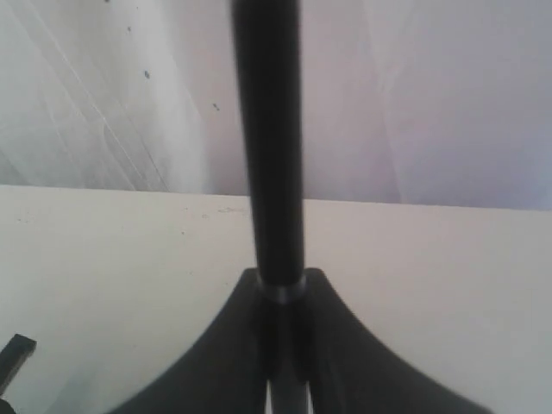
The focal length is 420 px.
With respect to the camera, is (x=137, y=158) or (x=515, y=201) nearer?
(x=515, y=201)

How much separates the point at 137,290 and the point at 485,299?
0.35m

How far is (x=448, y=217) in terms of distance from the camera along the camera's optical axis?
1.435 feet

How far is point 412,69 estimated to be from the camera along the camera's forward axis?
451 millimetres

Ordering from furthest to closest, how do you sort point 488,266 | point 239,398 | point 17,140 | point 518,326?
point 17,140 → point 488,266 → point 518,326 → point 239,398

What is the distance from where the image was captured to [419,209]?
45.8 cm

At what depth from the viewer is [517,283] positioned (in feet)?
1.18

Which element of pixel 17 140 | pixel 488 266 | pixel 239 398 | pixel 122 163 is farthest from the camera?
pixel 17 140

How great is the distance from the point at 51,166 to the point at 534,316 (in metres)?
0.89

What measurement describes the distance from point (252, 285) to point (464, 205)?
491 millimetres

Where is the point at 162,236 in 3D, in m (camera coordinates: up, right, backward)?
(-0.061, -0.144, -0.543)

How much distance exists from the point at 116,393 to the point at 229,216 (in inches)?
9.04

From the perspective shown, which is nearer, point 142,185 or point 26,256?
point 26,256

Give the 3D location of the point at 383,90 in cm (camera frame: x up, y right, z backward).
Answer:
(11.1, 12.1, -47.8)

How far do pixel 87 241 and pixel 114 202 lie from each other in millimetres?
80

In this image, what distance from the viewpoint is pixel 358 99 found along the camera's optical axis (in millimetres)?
497

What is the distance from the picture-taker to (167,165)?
2.378 feet

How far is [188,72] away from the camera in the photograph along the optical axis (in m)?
0.57

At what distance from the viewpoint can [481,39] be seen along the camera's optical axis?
1.335ft

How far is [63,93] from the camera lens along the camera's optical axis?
2.370ft

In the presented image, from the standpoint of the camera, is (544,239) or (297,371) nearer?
(297,371)

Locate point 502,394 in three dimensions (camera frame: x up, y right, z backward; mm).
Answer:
(-143, 158, -298)

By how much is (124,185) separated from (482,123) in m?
0.64
